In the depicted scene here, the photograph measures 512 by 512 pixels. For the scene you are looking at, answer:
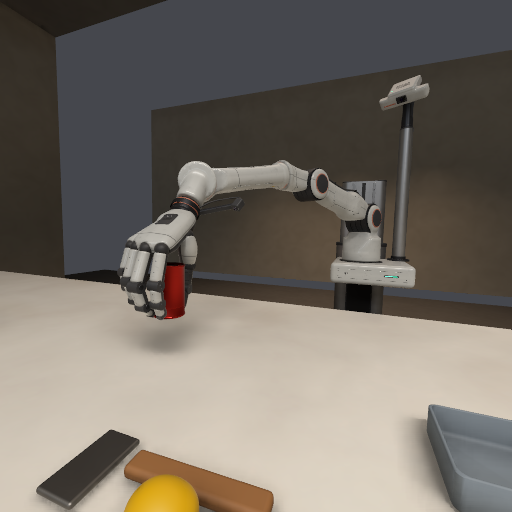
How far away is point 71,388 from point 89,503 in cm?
23.8

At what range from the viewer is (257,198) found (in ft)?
20.799

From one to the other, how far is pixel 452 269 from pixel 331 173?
2.956 metres

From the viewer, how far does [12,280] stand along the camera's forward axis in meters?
1.348

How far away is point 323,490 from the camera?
0.924ft

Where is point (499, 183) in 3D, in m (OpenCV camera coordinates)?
(4.264, -1.270, 4.765)

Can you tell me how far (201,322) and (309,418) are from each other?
466 millimetres

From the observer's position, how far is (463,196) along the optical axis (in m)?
4.959

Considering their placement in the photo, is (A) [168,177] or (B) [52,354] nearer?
(B) [52,354]

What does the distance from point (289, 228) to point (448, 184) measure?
309.1cm

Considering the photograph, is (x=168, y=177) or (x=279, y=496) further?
(x=168, y=177)

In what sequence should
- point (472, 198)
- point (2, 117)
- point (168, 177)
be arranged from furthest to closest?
1. point (168, 177)
2. point (472, 198)
3. point (2, 117)

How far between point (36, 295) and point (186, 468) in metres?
1.104

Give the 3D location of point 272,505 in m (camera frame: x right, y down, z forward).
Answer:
(0.016, 0.235, 0.256)

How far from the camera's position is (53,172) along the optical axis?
181.53 inches

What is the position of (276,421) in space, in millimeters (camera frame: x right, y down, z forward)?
(29, 233, 383)

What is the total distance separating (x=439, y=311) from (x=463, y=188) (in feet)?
8.556

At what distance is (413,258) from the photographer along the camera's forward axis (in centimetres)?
531.3

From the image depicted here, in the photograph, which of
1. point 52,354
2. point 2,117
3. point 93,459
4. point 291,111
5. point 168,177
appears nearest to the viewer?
point 93,459

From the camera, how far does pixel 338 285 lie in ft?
4.439

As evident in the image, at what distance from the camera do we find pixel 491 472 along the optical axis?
303 millimetres

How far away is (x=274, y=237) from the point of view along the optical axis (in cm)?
626.5
